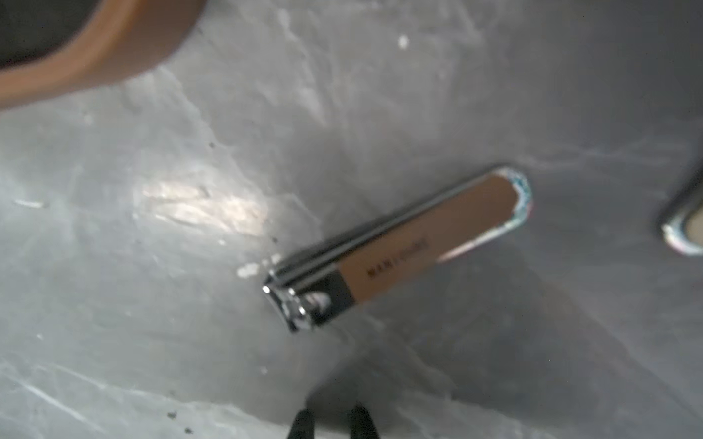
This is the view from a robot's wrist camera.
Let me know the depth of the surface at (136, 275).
Approx. 7.6 centimeters

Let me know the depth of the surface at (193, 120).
Approx. 6.5 centimeters

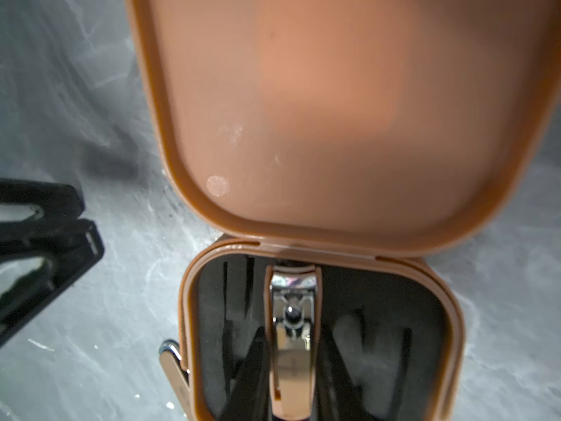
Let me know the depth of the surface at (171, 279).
Approx. 12.2 centimeters

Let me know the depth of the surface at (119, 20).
Approx. 9.5 centimeters

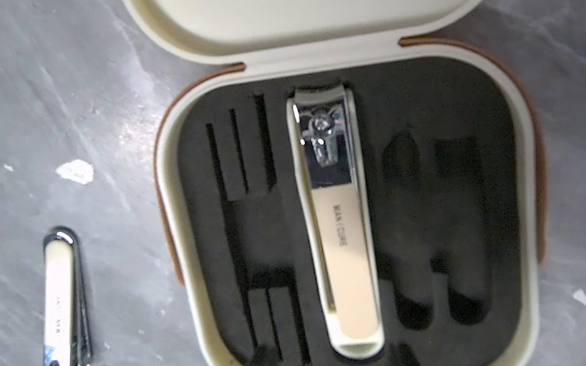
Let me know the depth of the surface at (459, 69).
Approx. 11.1 centimeters

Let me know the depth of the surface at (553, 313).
Approx. 14.6 centimeters

